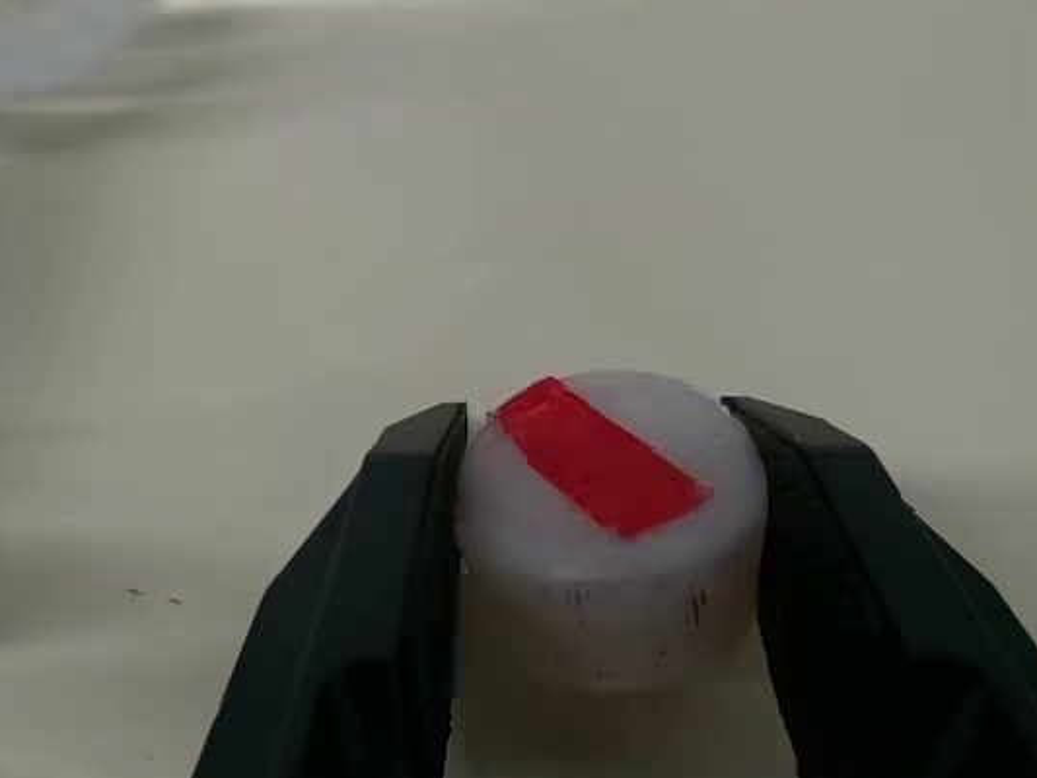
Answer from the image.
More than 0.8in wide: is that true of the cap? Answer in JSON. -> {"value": true}
